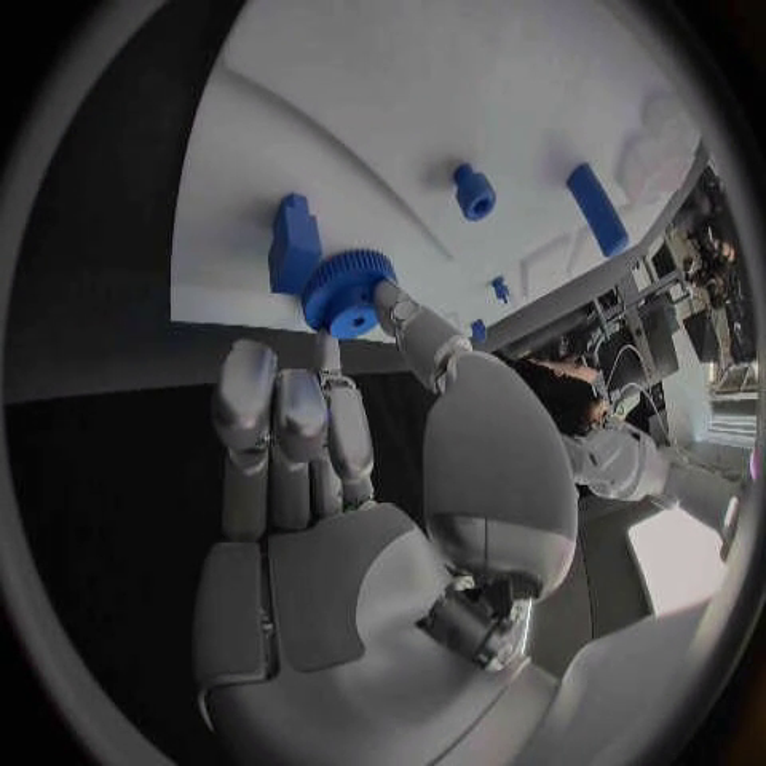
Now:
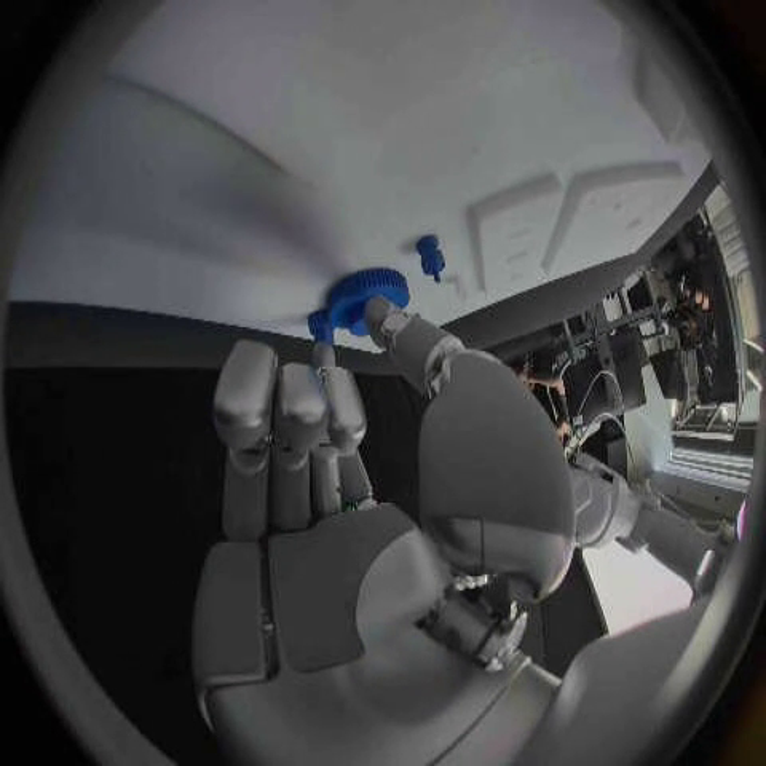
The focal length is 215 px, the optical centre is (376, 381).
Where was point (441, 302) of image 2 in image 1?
[496, 310]
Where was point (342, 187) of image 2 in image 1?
[467, 261]
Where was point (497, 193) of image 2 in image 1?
[537, 248]
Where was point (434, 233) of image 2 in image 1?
[502, 272]
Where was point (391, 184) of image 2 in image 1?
[488, 256]
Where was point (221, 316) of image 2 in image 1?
[364, 332]
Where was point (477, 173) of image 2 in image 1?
[528, 243]
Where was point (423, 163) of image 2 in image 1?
[504, 246]
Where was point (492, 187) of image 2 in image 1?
[534, 246]
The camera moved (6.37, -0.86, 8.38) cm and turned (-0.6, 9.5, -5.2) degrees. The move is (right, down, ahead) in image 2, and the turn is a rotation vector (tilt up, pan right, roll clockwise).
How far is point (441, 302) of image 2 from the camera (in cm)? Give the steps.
In image 1: (496, 310)
Lens distortion: too large to triangulate
Estimated depth ≈ 20.1 cm
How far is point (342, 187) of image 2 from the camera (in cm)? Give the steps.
In image 1: (467, 261)
Lens distortion: too large to triangulate
Estimated depth ≈ 7.1 cm
